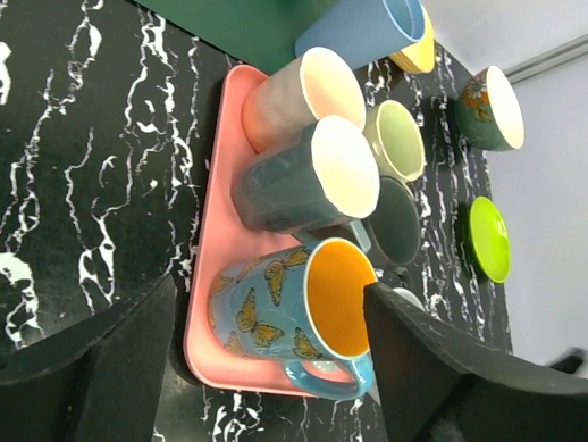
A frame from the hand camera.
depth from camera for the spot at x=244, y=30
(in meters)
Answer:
0.467 m.
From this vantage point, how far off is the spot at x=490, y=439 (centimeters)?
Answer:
6.3 cm.
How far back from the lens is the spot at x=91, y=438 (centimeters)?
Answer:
8.0 cm.
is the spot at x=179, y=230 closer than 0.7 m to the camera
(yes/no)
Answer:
Yes.
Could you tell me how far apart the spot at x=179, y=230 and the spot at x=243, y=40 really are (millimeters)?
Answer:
225 mm.
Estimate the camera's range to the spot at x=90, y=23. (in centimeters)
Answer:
34.5 cm.
